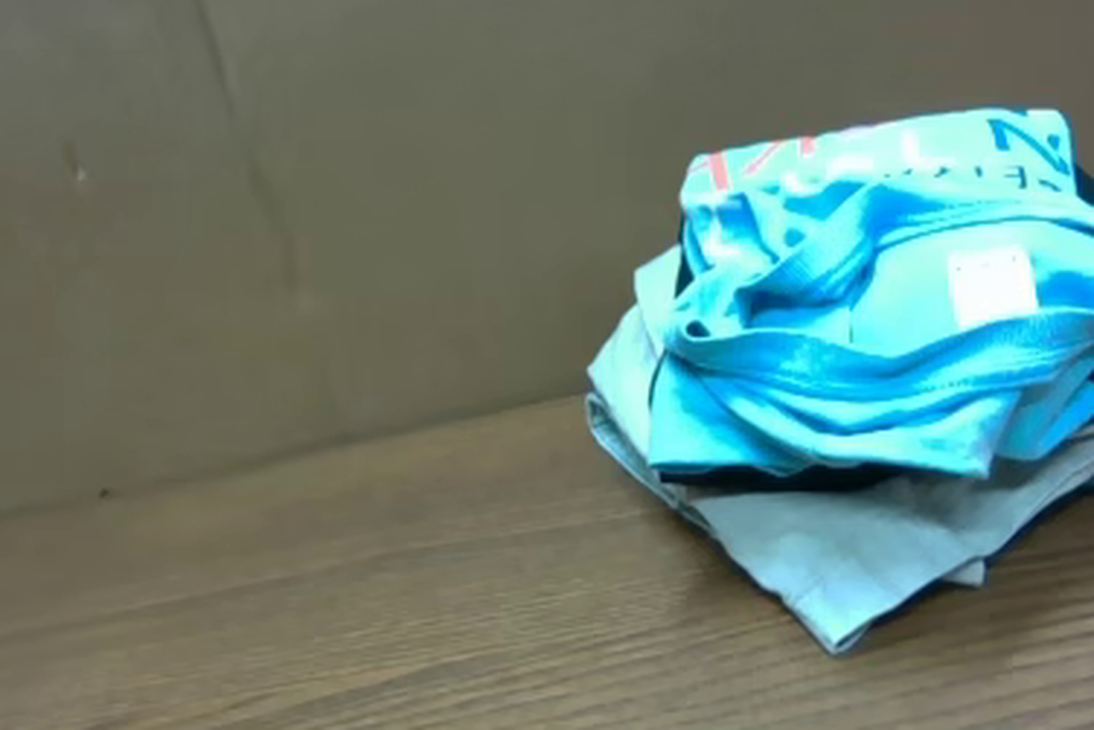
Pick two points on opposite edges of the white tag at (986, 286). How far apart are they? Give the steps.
True size ≈ 2.8 cm
Edges: (950, 292), (1033, 279)
Apparent size = √((1033 - 950)² + (292 - 279)²) = 84 px
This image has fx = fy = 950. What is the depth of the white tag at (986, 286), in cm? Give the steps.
Distance = focal length · true size / apparent size = 950 · 2.8 / 84 = 31.7 cm
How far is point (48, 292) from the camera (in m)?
0.591
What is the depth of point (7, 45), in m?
0.515
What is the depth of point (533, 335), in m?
0.623
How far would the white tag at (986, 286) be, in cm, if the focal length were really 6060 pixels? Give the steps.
Distance = focal length · true size / apparent size = 6060 · 2.8 / 84 = 202.0 cm
